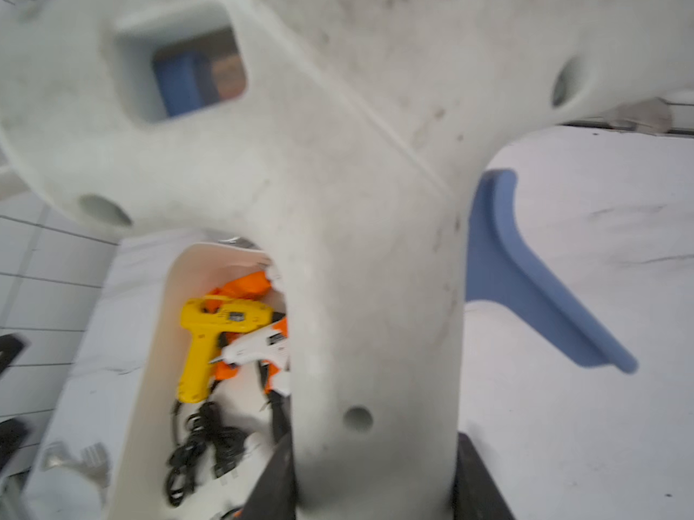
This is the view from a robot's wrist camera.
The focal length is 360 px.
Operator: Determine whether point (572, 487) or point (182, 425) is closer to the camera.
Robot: Point (572, 487), I think.
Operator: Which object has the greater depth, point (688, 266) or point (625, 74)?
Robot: The more distant is point (688, 266).
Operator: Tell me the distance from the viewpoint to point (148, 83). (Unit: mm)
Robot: Estimated at 58 millimeters.
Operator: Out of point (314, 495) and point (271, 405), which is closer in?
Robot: Pretty sure it's point (314, 495).
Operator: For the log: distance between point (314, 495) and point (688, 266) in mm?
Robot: Somewhere around 320 millimeters.
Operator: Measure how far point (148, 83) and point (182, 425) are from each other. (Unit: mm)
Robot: Somewhere around 508 millimeters.
